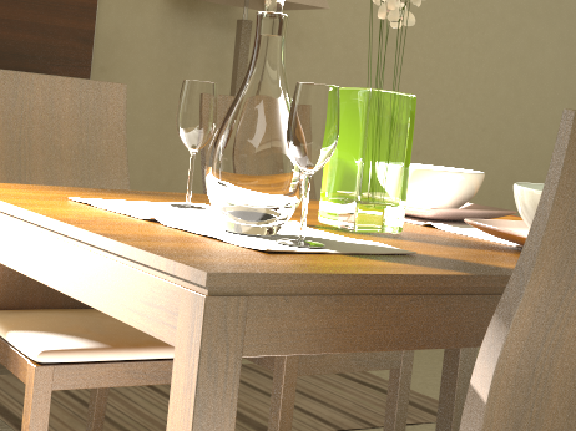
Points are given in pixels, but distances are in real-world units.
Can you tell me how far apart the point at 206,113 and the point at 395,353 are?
1012 mm

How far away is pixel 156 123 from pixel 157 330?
3.46 m

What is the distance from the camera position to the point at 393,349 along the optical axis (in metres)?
1.46

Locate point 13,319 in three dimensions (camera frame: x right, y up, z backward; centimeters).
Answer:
(-60, -23, -241)

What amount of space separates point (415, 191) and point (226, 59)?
9.08 feet

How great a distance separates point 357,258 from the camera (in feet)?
5.11

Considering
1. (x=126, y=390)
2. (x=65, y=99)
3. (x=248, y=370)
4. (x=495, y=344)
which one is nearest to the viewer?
(x=495, y=344)

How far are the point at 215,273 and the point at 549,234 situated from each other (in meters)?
0.38

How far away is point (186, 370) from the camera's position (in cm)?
131

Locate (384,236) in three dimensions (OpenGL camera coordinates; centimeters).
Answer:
(17, -3, -192)

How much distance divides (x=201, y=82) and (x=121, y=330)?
67cm

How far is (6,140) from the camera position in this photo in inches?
100

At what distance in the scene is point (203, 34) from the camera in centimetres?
484

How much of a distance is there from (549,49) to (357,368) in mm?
3872

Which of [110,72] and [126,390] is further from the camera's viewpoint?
[110,72]

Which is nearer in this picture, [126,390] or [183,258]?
[183,258]

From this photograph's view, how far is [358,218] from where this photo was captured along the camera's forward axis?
1.92 metres

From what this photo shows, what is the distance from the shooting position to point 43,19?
4.37 metres

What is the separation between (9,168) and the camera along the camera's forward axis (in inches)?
99.6

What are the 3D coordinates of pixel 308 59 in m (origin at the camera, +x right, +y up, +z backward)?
(0.10, 0.74, -5.18)

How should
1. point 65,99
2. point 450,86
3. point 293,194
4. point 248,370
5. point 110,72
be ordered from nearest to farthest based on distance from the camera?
1. point 293,194
2. point 65,99
3. point 248,370
4. point 110,72
5. point 450,86

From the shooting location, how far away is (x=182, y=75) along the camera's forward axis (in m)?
4.81
